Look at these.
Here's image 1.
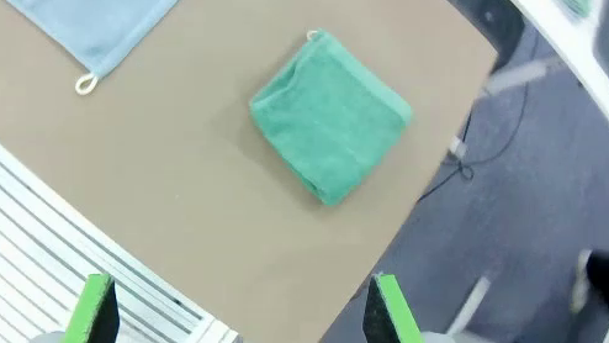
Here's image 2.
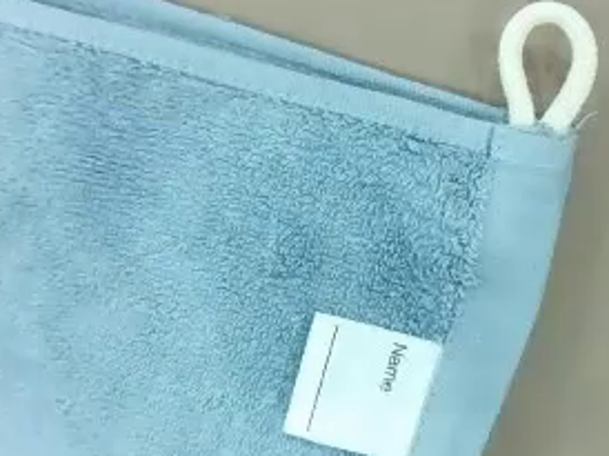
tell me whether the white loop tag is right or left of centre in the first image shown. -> left
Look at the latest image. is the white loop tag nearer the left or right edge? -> right
